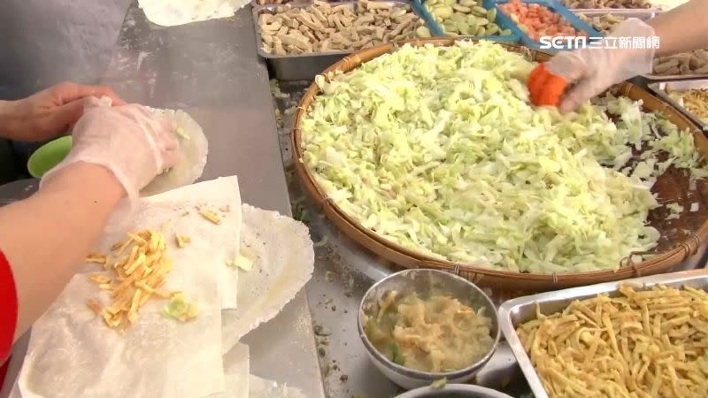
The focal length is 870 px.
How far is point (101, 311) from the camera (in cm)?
96.0
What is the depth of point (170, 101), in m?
1.414
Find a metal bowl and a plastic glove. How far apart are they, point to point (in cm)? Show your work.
Metal bowl: at (424, 290), depth ≈ 100.9 cm
Plastic glove: at (123, 143), depth ≈ 107.1 cm
Offset in the image plane ≈ 40.4 cm
Depth offset = 107.1 - 100.9 = 6.2 cm
Total distance = √(offset in the image plane² + depth offset²) = √(40.4² + 6.2²) = 40.9 cm
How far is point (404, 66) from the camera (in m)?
1.442
